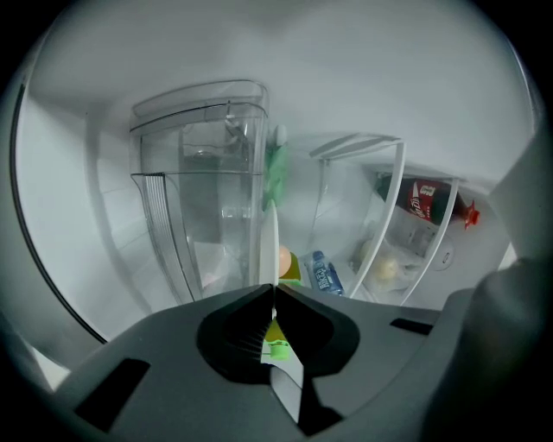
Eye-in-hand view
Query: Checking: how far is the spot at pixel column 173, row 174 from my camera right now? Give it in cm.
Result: 9.1 centimetres
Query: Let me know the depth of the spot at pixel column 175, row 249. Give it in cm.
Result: 11.6 centimetres
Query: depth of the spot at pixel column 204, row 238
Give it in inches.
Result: 4.5 inches
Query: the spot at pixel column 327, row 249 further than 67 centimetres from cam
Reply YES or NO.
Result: NO
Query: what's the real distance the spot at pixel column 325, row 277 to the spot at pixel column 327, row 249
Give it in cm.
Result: 15.7 centimetres
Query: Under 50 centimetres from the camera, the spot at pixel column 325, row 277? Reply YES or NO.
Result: YES
